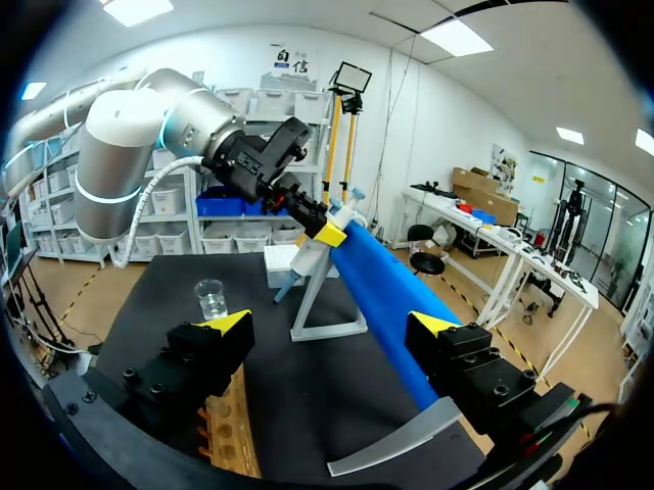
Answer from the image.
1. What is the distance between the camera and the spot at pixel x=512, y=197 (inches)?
Around 142.3in.
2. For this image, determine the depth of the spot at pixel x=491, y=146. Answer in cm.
The camera is 285.8cm from the spot at pixel x=491, y=146.
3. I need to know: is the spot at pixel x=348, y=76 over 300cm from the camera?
No.
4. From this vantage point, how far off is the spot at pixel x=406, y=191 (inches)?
Approximately 90.1in.
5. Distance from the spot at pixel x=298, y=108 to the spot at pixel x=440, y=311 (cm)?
182.0cm or so.
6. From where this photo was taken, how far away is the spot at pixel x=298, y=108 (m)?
I'd say 1.530m.
